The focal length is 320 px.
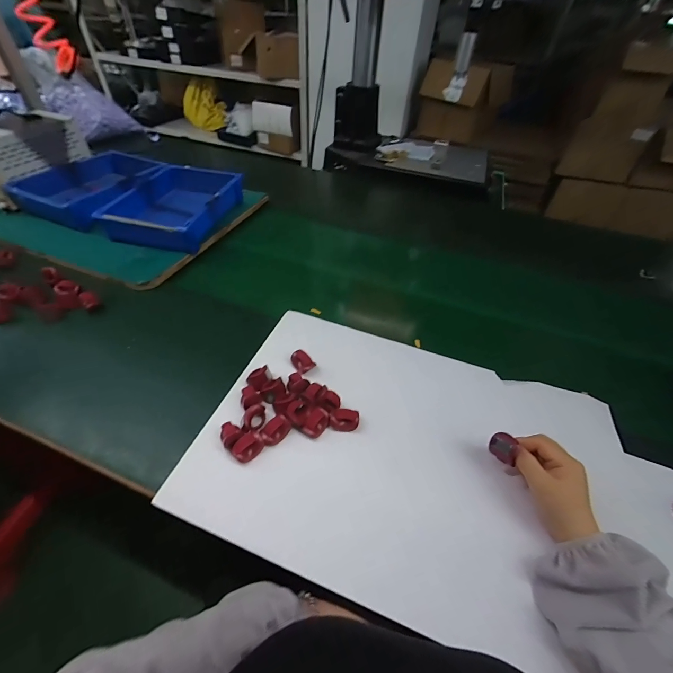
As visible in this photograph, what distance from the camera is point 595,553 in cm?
31.4

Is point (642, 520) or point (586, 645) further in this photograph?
point (642, 520)

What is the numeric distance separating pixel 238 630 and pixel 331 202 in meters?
1.484

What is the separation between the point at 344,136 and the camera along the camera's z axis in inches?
49.86

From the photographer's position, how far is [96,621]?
0.912 metres

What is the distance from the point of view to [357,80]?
1.126 m

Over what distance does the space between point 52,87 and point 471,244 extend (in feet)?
5.381

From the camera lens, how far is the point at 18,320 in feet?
1.944

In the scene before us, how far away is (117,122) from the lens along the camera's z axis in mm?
1181

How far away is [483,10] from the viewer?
0.952 m

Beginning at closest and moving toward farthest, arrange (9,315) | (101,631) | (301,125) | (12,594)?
(9,315), (12,594), (101,631), (301,125)

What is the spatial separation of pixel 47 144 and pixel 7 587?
3.675 ft

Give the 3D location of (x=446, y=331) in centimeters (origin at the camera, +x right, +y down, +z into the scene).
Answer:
(51.2, -2.3, 148.8)

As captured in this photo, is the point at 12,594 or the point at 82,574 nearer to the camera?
the point at 12,594

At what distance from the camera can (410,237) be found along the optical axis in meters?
1.438

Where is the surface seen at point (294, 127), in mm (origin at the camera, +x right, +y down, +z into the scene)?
(-328, -1623, 2500)

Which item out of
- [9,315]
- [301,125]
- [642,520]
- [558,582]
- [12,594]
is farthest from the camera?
[301,125]

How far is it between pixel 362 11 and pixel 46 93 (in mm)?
1101

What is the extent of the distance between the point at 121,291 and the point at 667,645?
94.4cm

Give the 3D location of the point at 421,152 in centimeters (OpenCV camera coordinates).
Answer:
(30.3, -65.8, 115.1)

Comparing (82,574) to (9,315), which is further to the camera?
(82,574)

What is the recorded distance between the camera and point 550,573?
33.1 centimetres

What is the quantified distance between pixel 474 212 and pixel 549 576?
3.836ft
